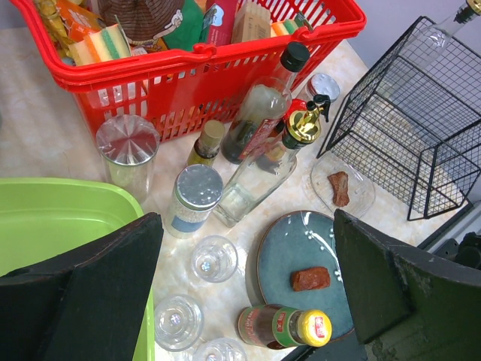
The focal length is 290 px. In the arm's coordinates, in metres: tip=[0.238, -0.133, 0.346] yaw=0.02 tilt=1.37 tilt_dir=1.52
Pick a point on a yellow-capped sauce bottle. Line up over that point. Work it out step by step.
Yellow-capped sauce bottle: at (271, 326)
Spot straight below the gripper: (177, 294)
Error right in the picture: about 0.099 m
Error up in the picture: about -0.043 m
Picture right, in the arm's axes = (cos(yaw), sin(yaw)) = (cos(0.02), sin(0.02)) = (1.000, 0.020)
Picture up, in the arm's axes = (-sin(yaw), cos(yaw)) = (-0.020, 1.000)
Move = error right * picture right + error up * picture up = 0.099 * (1.000, 0.020) + (-0.043) * (-0.020, 1.000) = (0.100, -0.041) m
Goal = tip + move = (0.238, -0.133) + (0.100, -0.041) = (0.338, -0.174) m
Distance to move = sqrt(0.100^2 + (-0.041)^2) = 0.108 m
Lined up before the move (within 0.02 m)? 0.108 >= 0.02, so no
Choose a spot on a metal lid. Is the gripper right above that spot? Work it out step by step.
Metal lid: at (199, 184)
Spot straight below the gripper: (177, 294)
Error right in the picture: about -0.002 m
Error up in the picture: about 0.106 m
Picture right, in the arm's axes = (cos(yaw), sin(yaw)) = (cos(0.02), sin(0.02)) = (1.000, 0.020)
Picture up, in the arm's axes = (-sin(yaw), cos(yaw)) = (-0.020, 1.000)
Move = error right * picture right + error up * picture up = -0.002 * (1.000, 0.020) + 0.106 * (-0.020, 1.000) = (-0.004, 0.106) m
Goal = tip + move = (0.238, -0.133) + (-0.004, 0.106) = (0.234, -0.027) m
Distance to move = sqrt((-0.004)^2 + 0.106^2) = 0.106 m
Lined up (within 0.02 m)? 0.106 >= 0.02, so no
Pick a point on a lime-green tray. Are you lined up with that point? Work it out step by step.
Lime-green tray: at (42, 210)
Spot straight below the gripper: (177, 294)
Error right in the picture: about -0.197 m
Error up in the picture: about 0.097 m
Picture right, in the arm's axes = (cos(yaw), sin(yaw)) = (cos(0.02), sin(0.02)) = (1.000, 0.020)
Picture up, in the arm's axes = (-sin(yaw), cos(yaw)) = (-0.020, 1.000)
Move = error right * picture right + error up * picture up = -0.197 * (1.000, 0.020) + 0.097 * (-0.020, 1.000) = (-0.199, 0.093) m
Goal = tip + move = (0.238, -0.133) + (-0.199, 0.093) = (0.039, -0.040) m
Distance to move = sqrt((-0.199)^2 + 0.093^2) = 0.220 m
Lined up (within 0.02 m)? 0.220 >= 0.02, so no
